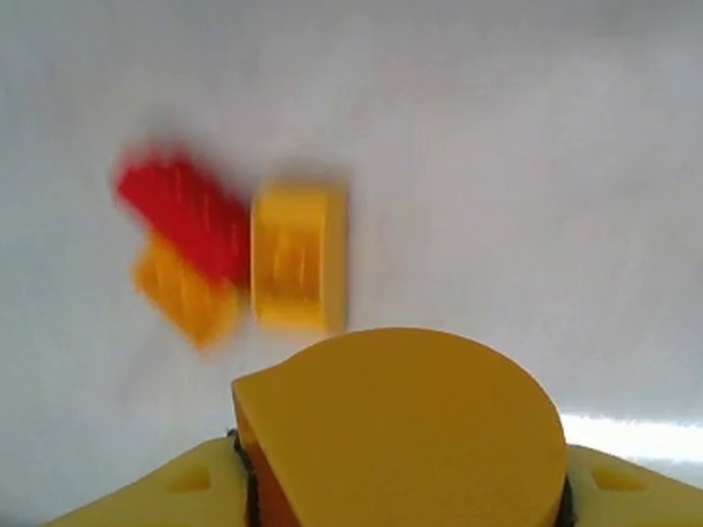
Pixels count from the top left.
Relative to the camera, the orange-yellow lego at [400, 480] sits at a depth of 72 mm.
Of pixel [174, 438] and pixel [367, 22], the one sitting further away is pixel [174, 438].
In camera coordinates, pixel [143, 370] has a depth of 344 mm.
